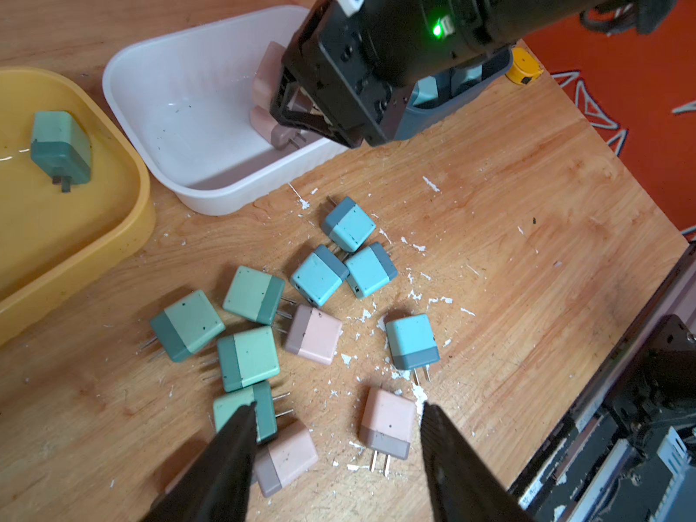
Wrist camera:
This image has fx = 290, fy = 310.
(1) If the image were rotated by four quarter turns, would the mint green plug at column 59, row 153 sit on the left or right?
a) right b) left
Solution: b)
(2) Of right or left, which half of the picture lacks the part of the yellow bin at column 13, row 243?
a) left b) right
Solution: b)
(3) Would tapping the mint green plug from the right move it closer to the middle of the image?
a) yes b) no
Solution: b)
